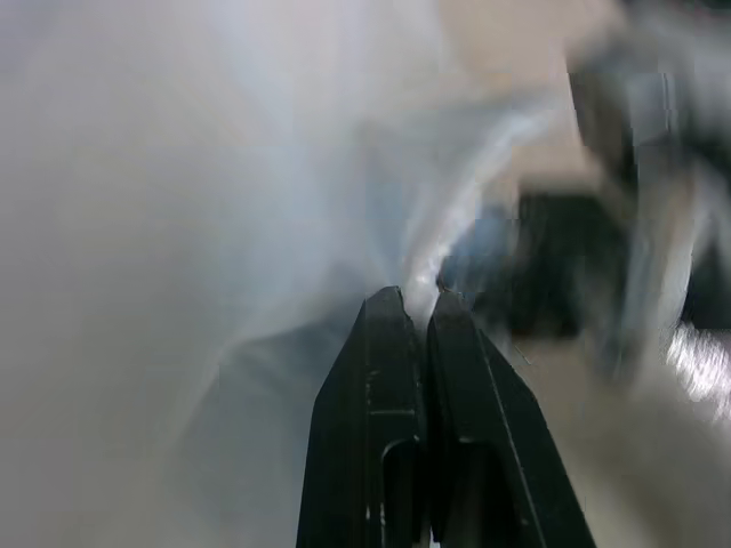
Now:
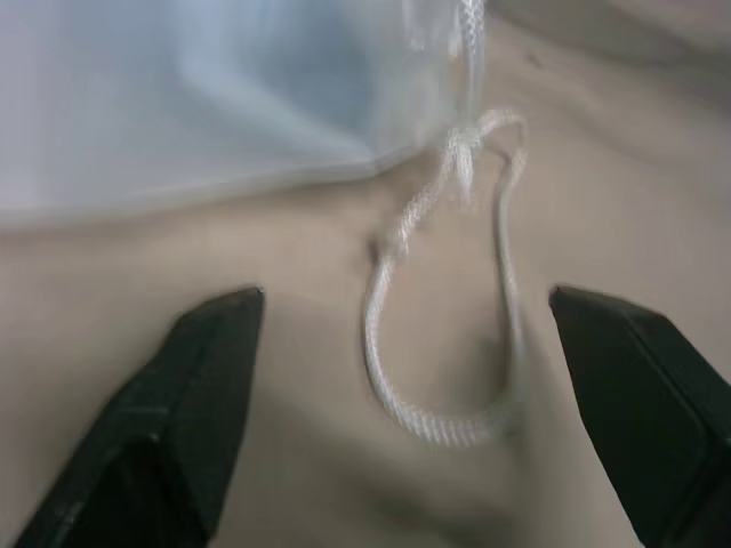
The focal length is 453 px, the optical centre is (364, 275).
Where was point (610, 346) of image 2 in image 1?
on the gripper
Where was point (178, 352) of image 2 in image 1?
on the gripper
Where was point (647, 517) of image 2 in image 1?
on the gripper
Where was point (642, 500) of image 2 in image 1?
on the gripper
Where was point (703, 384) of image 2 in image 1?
on the gripper
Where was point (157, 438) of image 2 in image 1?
on the gripper
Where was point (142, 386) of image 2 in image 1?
on the gripper
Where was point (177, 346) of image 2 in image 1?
on the gripper
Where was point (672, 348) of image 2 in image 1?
on the gripper
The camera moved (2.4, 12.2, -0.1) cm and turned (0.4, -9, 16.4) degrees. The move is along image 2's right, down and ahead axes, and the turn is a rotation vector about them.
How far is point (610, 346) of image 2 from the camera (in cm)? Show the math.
In image 1: it moves with the camera, so can't triangulate
Depth by eye ≈ 7.6 cm
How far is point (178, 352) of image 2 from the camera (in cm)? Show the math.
In image 1: it moves with the camera, so can't triangulate
Depth by eye ≈ 7.0 cm
